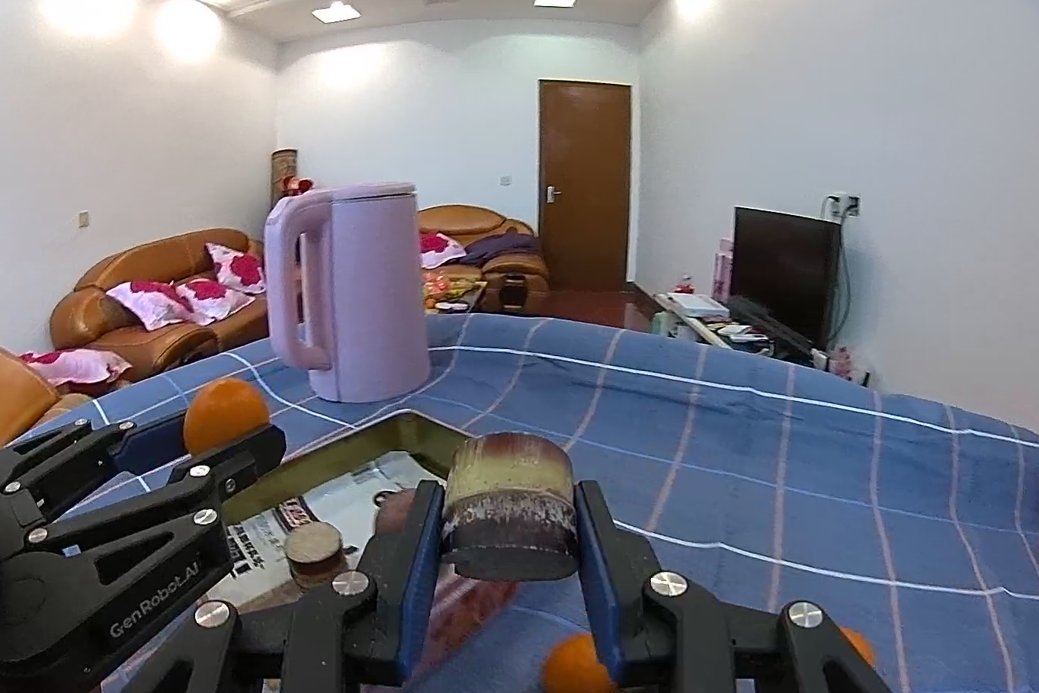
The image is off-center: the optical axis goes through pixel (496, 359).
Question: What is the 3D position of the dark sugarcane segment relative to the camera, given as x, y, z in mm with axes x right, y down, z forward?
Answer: (2, 29, 98)

